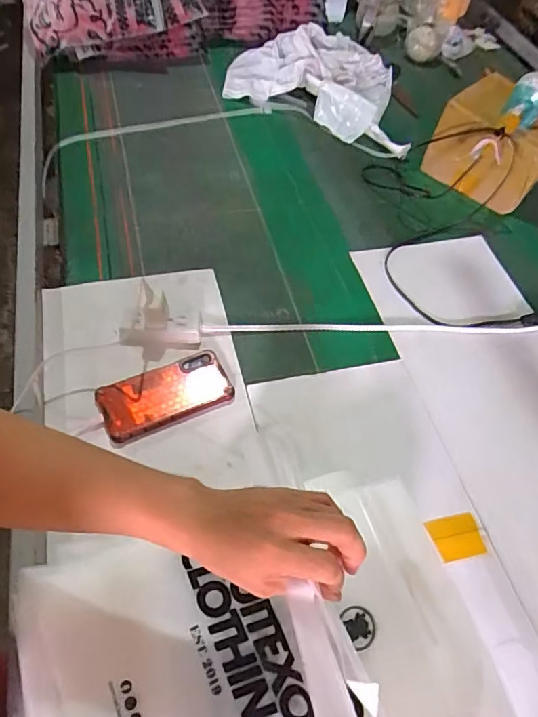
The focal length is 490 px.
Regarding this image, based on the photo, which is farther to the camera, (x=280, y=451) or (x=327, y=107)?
(x=327, y=107)

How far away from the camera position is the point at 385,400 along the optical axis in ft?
2.189

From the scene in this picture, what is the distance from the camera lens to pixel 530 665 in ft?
1.650

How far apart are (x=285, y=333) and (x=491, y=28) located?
4.228 ft

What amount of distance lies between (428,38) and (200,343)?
42.99 inches

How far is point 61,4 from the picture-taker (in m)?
1.011

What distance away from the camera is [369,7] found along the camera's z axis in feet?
4.023

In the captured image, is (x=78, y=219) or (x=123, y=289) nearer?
(x=123, y=289)

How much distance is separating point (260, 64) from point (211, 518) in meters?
1.118

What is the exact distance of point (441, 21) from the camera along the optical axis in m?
1.235

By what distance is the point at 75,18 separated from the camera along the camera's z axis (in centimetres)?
101.6

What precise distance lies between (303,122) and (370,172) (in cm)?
18.9

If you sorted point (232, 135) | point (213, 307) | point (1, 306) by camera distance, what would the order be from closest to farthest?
point (213, 307) < point (232, 135) < point (1, 306)

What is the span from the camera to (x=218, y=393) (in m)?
0.646

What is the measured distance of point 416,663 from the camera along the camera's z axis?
451mm

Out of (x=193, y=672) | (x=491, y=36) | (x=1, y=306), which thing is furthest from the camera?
(x=1, y=306)

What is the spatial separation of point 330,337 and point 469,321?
0.227m

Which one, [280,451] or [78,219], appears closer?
[280,451]

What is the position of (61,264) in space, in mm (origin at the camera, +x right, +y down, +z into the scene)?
(-339, -153, 808)

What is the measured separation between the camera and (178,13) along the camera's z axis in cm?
108.2

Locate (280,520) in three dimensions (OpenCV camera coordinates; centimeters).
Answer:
(0.8, 11.6, 35.5)

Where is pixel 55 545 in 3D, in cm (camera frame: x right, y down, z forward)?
(-22.3, 19.6, 51.8)

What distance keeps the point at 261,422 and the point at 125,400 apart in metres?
0.173
